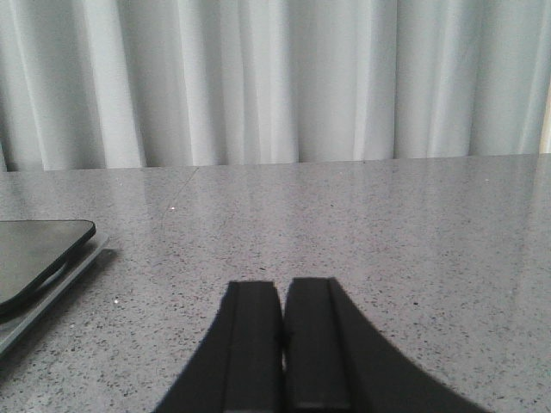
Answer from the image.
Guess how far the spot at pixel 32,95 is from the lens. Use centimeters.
67.1 centimeters
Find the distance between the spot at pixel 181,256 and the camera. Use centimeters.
39.3 centimeters
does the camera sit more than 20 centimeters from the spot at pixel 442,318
Yes
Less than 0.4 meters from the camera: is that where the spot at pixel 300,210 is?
No
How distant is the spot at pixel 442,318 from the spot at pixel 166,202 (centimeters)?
35.9 centimeters
